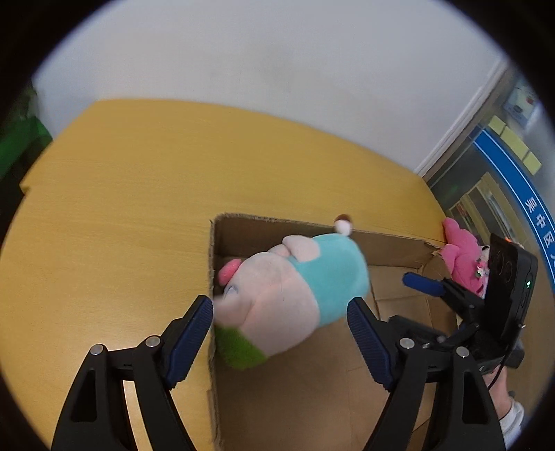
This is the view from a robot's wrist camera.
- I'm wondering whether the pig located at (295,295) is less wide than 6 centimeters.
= No.
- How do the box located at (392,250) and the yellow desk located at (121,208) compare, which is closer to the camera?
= yellow desk
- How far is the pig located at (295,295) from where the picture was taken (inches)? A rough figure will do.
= 7
